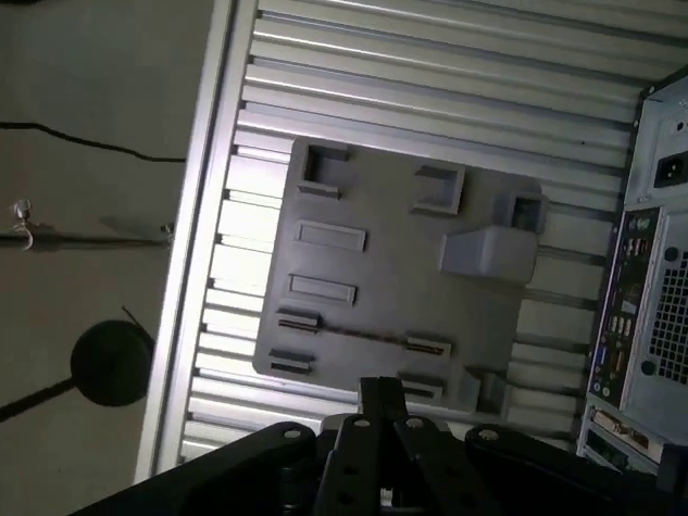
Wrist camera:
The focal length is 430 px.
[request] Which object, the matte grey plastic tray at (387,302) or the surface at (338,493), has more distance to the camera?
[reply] matte grey plastic tray at (387,302)
